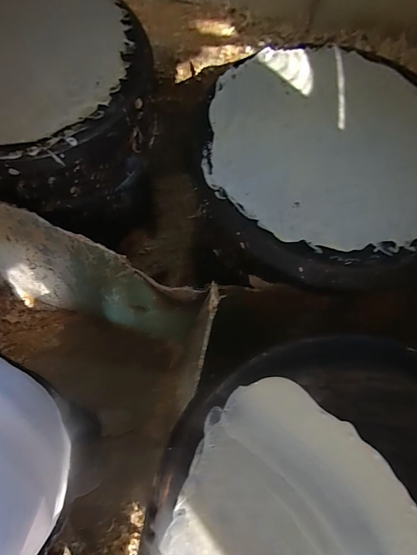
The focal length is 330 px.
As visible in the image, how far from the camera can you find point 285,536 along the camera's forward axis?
42.0 cm

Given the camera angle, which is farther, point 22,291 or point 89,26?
point 22,291

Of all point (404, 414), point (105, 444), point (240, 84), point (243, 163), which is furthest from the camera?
point (105, 444)

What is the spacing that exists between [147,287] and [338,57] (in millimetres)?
700

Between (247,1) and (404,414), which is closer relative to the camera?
(404,414)

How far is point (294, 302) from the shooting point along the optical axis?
2.625ft

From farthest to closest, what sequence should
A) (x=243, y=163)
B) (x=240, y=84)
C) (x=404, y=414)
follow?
1. (x=240, y=84)
2. (x=243, y=163)
3. (x=404, y=414)

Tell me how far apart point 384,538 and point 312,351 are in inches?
11.20

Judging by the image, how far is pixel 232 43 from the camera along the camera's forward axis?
3.499ft

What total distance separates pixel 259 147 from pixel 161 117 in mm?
584

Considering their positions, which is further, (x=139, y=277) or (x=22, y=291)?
(x=22, y=291)

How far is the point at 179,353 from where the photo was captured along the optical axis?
122.9 centimetres

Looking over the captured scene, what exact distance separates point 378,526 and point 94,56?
104.5 centimetres

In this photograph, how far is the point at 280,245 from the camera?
650mm

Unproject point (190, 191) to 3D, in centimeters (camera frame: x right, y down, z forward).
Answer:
(-8.3, -31.5, 137.1)

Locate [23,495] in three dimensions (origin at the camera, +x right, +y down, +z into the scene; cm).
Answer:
(-16.8, 19.8, 24.9)

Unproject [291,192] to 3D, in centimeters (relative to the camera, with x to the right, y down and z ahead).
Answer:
(15.7, -15.4, 70.4)

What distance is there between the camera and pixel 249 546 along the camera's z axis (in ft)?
1.352

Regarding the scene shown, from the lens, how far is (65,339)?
1.229 metres

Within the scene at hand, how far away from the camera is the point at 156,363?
1.229 meters

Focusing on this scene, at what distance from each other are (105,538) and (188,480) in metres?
0.814

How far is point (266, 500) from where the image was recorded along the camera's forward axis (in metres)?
0.445

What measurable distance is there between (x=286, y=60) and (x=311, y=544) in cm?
96.5
